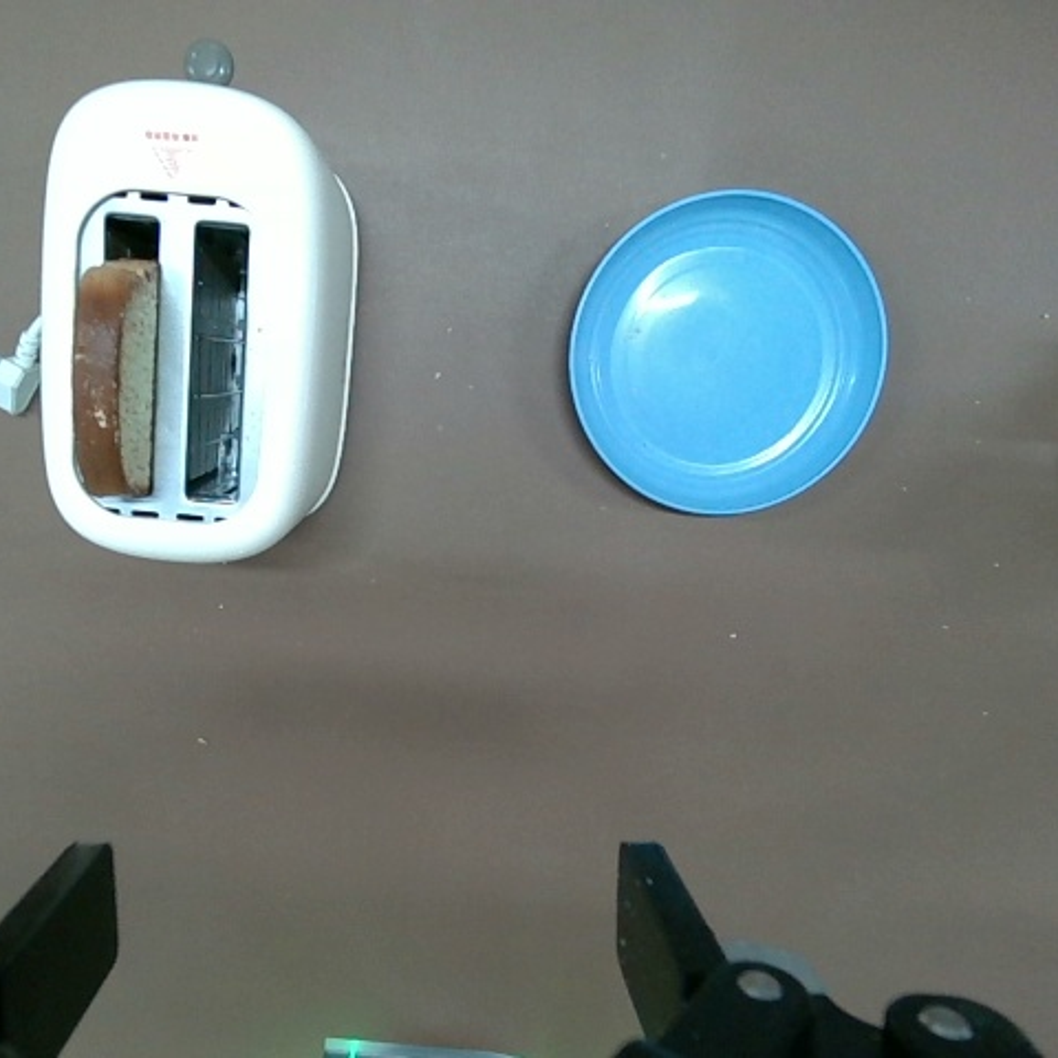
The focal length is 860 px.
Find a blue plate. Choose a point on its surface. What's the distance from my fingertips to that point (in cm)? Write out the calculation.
Where the fingertips would meet: at (370, 861), depth ≈ 16.4 cm
Blue plate: at (730, 347), depth ≈ 54.3 cm
Forward = object depth − fingertip depth = 54.3 − 16.4 = 37.9 cm
Right of the fingertips ≈ 20.6 cm
Down from the fingertips ≈ -18.4 cm
Total distance = √(forward² + right² + down²) = √(37.9² + 20.6² + (-18.4)²) = 46.9 cm
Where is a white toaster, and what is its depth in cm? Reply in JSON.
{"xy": [283, 329], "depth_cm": 39.5}
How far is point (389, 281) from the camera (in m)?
0.545
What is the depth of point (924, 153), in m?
0.527
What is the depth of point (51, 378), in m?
0.397
